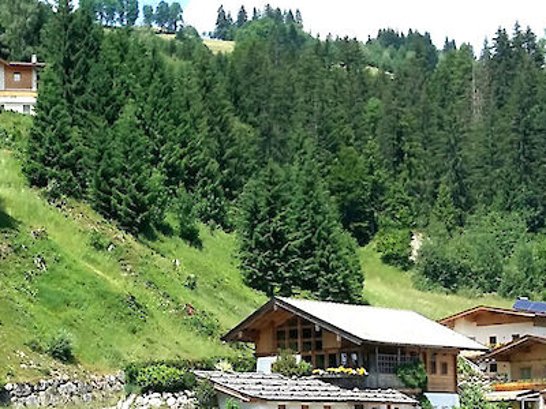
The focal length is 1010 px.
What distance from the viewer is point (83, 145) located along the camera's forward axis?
6695cm

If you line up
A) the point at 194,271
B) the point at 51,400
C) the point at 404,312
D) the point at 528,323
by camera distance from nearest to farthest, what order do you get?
the point at 51,400 → the point at 404,312 → the point at 194,271 → the point at 528,323

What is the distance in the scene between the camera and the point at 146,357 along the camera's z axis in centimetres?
4754

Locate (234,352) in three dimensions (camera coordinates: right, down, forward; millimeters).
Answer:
(-2078, 7895, 53915)

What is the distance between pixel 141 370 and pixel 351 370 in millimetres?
10140

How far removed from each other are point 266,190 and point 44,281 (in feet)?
90.6

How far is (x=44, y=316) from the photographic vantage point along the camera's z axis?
46795 millimetres

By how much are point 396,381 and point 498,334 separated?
1320 inches

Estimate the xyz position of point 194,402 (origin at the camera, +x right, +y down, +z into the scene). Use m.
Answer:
(-3.15, 7.97, 40.51)

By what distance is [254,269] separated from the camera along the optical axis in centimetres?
7205

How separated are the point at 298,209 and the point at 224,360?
83.1ft

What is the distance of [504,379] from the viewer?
68002 millimetres

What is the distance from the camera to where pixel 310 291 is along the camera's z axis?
72696 millimetres

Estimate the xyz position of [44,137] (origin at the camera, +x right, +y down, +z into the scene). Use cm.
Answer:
(-1478, -436, 6528)

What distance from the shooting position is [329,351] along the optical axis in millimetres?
48111

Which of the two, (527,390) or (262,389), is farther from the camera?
(527,390)

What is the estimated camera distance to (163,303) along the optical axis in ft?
182

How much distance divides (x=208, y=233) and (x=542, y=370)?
88.8 ft

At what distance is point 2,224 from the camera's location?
53668 mm

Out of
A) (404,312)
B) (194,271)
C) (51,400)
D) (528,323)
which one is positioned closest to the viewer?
(51,400)

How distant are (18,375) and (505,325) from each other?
47996mm

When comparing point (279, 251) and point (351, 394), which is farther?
point (279, 251)

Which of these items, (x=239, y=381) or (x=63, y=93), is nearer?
(x=239, y=381)
